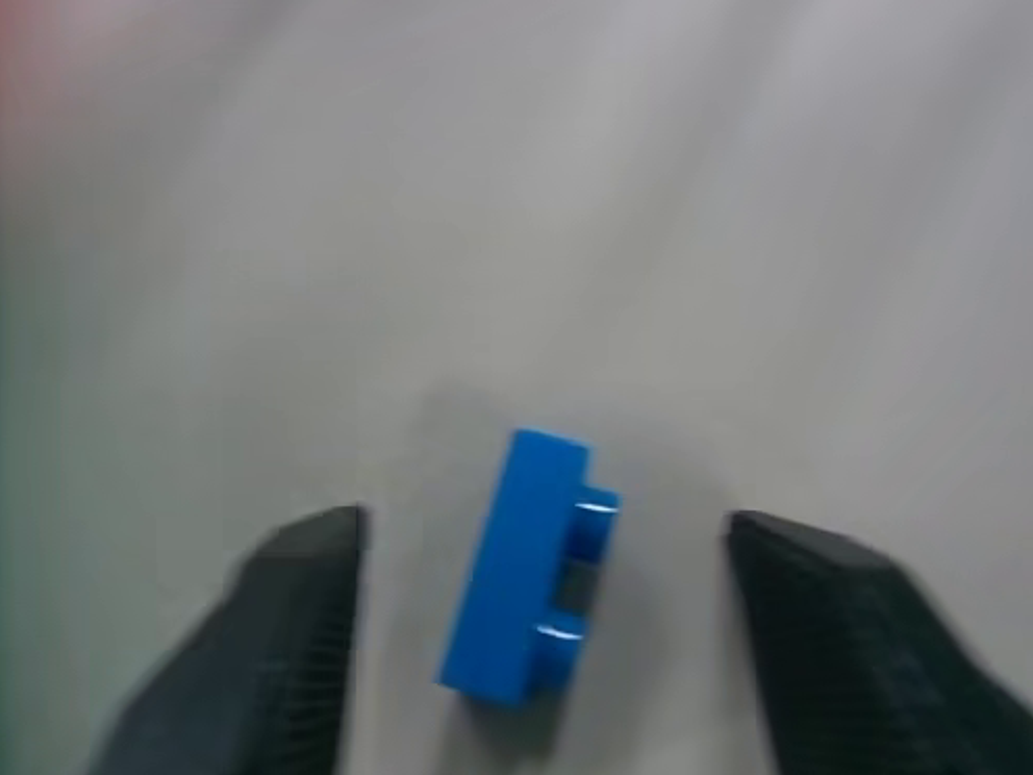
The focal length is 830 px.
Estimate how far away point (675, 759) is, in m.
0.099
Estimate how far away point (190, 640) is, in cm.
7.1
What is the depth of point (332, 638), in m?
0.084
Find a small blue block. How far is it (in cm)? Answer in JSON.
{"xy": [532, 567], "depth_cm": 9.6}
